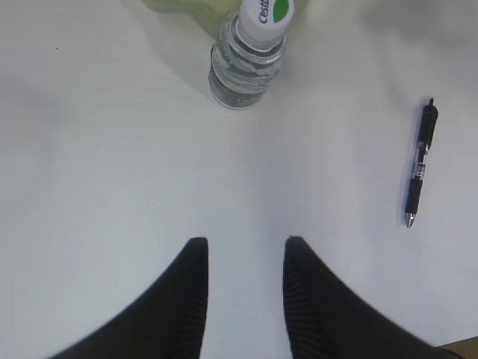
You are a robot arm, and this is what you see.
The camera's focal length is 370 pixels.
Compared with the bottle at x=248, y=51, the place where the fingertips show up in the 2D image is lower.
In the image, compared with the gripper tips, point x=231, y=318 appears lower.
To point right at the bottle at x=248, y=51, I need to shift 0.3 cm to the right and 5.9 cm up.
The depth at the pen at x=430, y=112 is 41.7 cm.
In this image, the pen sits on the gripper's right.
